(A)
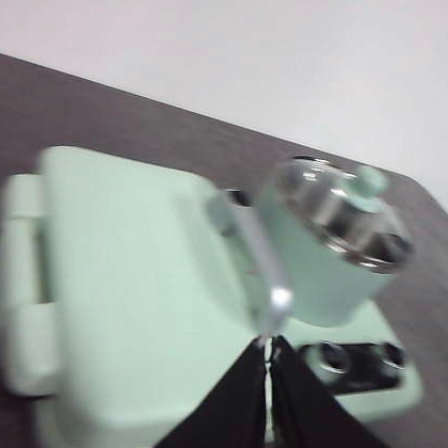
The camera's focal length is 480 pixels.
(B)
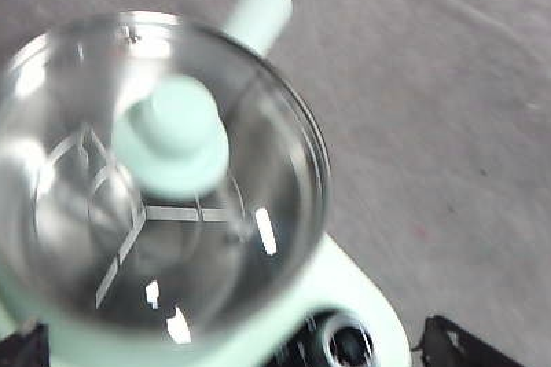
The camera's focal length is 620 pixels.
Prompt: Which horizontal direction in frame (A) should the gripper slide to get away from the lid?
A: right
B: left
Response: B: left

